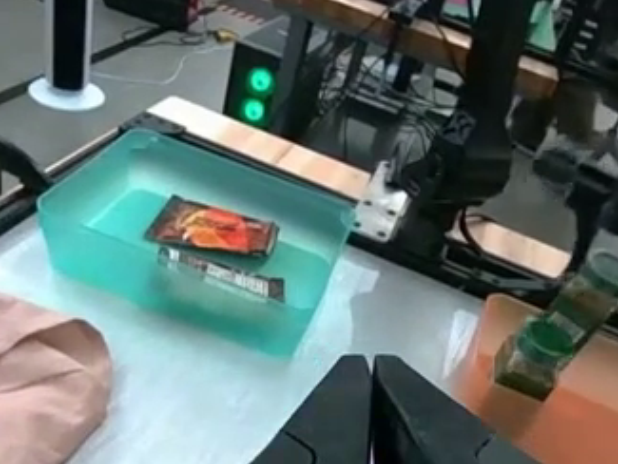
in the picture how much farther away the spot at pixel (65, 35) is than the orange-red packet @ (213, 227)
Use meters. 1.88m
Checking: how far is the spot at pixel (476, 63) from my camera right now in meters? 0.60m
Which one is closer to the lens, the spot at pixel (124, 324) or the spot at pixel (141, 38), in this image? The spot at pixel (124, 324)
